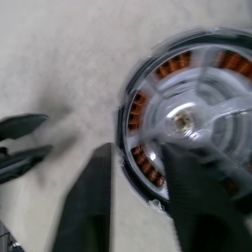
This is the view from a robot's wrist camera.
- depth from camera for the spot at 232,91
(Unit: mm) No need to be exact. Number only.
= 100
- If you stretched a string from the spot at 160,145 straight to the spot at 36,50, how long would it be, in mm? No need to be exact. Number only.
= 216
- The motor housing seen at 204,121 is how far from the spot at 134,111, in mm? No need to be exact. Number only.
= 37
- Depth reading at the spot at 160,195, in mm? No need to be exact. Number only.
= 104
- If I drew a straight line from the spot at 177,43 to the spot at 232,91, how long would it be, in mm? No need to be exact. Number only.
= 36
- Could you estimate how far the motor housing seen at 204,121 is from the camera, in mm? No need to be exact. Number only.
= 106
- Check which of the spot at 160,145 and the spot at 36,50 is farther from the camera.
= spot at 36,50
